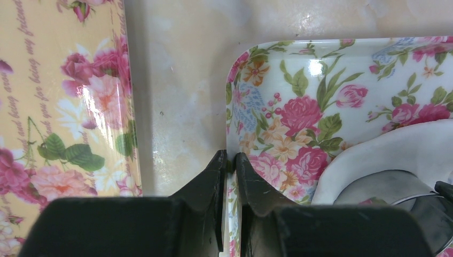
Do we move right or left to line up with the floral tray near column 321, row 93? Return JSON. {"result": "right"}
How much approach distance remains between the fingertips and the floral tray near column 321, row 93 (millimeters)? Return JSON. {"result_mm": 26}
